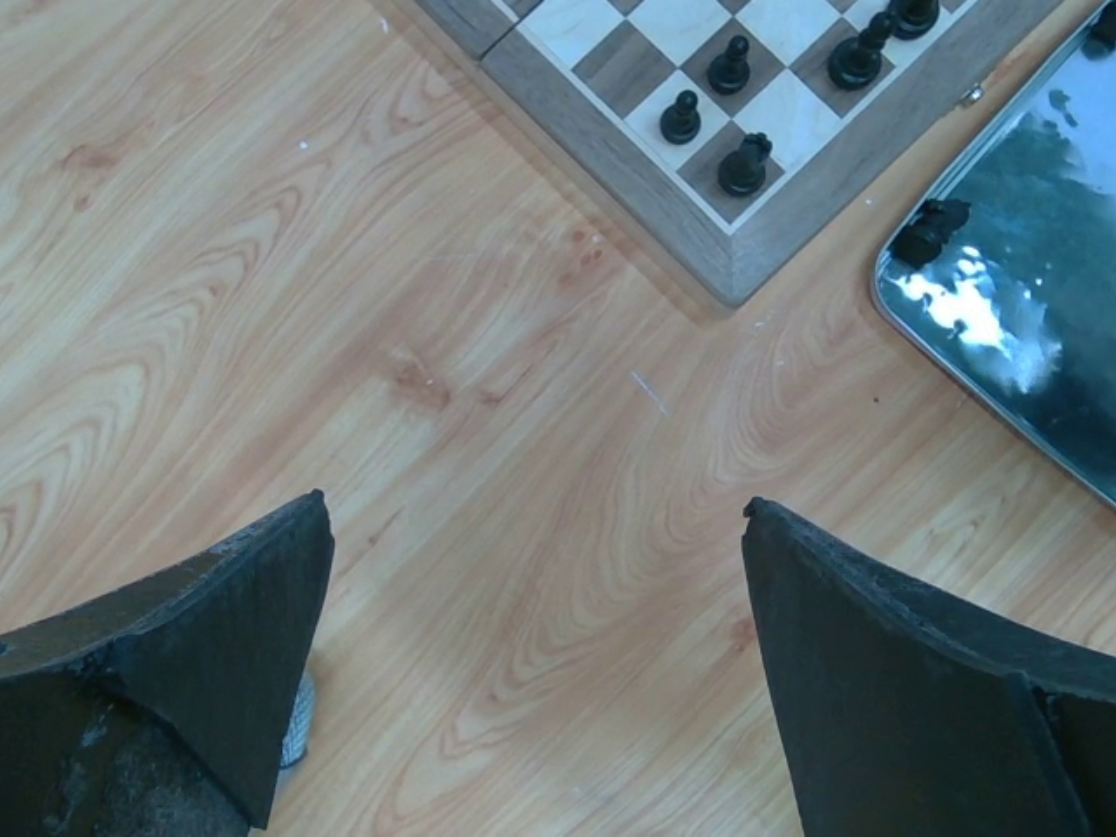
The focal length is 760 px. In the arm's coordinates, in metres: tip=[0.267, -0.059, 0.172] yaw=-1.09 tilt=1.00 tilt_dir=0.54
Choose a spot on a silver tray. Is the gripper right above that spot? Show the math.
Silver tray: pixel (1087, 306)
Spot straight below the gripper: (573, 511)
Offset right in the image ≈ 0.208 m
Offset up in the image ≈ 0.085 m
Image right, in the arm's axes = (cos(yaw), sin(yaw)) = (cos(-1.09), sin(-1.09)) = (0.462, -0.887)
Image up, in the arm's axes = (-sin(yaw), cos(yaw)) = (0.887, 0.462)
Move = offset right × image right + offset up × image up = 0.208 × (0.462, -0.887) + 0.085 × (0.887, 0.462) = (0.171, -0.145) m
Target = tip + move = (0.267, -0.059) + (0.171, -0.145) = (0.438, -0.204) m
Distance to move = √(0.171² + (-0.145)²) = 0.224 m
Lined up (within 0.02 m)? 0.224 ≥ 0.02, so no
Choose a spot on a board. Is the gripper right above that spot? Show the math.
Board: pixel (593, 61)
Spot straight below the gripper: (573, 511)
Offset right in the image ≈ 0.008 m
Offset up in the image ≈ 0.177 m
Image right, in the arm's axes = (cos(yaw), sin(yaw)) = (cos(-1.09), sin(-1.09)) = (0.462, -0.887)
Image up, in the arm's axes = (-sin(yaw), cos(yaw)) = (0.887, 0.462)
Move = offset right × image right + offset up × image up = 0.008 × (0.462, -0.887) + 0.177 × (0.887, 0.462) = (0.161, 0.075) m
Target = tip + move = (0.267, -0.059) + (0.161, 0.075) = (0.428, 0.016) m
Distance to move = √(0.161² + 0.075²) = 0.178 m
Lined up (within 0.02 m)? 0.178 ≥ 0.02, so no
